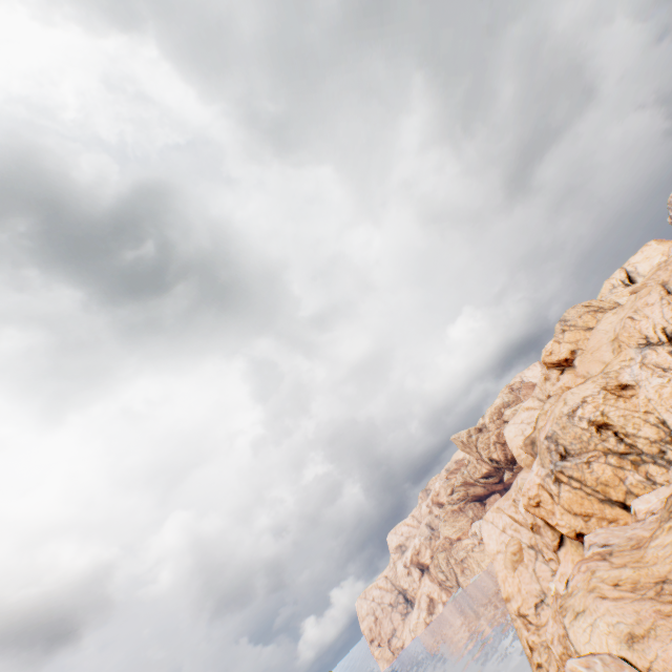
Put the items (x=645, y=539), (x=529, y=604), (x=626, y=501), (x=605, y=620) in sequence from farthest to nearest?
(x=529, y=604), (x=626, y=501), (x=645, y=539), (x=605, y=620)

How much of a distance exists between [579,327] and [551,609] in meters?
46.9

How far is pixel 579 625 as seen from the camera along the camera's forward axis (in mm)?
23344

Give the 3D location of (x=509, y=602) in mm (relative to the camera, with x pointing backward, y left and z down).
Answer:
(-63188, -32680, 50056)

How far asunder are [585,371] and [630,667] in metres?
46.2

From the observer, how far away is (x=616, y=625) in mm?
21172

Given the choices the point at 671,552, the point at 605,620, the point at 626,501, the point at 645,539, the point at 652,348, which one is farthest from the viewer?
the point at 652,348

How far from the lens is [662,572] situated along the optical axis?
22406 millimetres

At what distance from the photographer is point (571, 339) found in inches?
2539

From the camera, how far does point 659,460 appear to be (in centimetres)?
3847

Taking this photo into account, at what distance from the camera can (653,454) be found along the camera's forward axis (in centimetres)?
3903

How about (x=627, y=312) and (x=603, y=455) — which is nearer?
(x=603, y=455)

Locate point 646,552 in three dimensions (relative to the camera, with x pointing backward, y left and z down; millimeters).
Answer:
(-24828, -22927, 16022)

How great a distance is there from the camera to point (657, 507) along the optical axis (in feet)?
101

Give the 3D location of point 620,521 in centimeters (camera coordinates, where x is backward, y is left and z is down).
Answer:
(-4072, -3442, 2246)

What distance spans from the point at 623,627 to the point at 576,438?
91.4ft

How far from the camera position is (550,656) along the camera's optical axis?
172ft

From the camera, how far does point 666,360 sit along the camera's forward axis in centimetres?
4212

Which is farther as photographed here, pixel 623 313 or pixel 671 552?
pixel 623 313

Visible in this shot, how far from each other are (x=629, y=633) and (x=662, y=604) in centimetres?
270

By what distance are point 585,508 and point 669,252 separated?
153ft

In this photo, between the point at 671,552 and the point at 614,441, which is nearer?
the point at 671,552

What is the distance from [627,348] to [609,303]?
2357 cm
